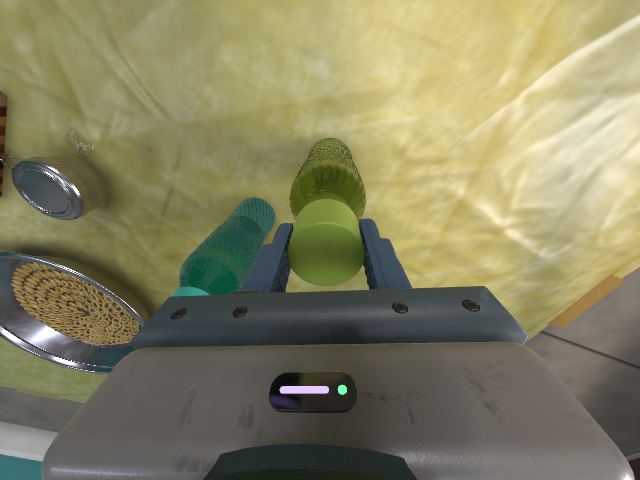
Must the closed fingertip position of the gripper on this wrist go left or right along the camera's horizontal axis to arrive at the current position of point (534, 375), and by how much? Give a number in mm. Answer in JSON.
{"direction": "right", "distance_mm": 42}

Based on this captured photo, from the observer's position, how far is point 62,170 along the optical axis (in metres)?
0.366

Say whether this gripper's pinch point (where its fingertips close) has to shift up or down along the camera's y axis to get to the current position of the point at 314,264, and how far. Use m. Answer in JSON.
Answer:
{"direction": "down", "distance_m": 0.020}

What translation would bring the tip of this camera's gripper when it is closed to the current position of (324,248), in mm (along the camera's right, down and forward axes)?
(-2, 10, -31)

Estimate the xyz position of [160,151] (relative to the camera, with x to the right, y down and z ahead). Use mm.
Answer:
(-281, -156, 395)

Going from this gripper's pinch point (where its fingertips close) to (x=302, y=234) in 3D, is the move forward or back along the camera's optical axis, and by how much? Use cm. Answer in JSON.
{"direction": "back", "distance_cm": 3.5}

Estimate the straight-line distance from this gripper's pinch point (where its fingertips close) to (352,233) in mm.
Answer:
39

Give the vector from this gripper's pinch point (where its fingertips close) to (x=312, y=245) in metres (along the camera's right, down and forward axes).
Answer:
(-0.009, 0.008, -0.032)

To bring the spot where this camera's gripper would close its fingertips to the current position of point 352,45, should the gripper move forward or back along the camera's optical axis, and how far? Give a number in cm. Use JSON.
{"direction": "forward", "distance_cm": 14.6}

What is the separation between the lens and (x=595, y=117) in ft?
1.105

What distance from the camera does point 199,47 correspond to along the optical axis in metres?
0.319

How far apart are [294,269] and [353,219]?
5.0 cm

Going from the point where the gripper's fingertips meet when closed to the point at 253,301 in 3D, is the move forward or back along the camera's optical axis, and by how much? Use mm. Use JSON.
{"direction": "back", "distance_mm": 88}

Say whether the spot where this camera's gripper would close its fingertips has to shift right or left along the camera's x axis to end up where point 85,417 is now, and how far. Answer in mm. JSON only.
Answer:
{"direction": "left", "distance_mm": 55}

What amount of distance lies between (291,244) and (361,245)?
4.1 centimetres

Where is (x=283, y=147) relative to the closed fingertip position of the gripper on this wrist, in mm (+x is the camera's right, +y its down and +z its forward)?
(-67, -152, 216)

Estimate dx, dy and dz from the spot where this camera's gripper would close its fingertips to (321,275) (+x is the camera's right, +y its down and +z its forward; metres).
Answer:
(-0.004, 0.028, -0.021)

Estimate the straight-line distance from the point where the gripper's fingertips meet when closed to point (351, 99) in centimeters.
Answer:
27.7

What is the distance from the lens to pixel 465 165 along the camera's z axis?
0.381m

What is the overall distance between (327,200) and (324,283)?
2.20 inches
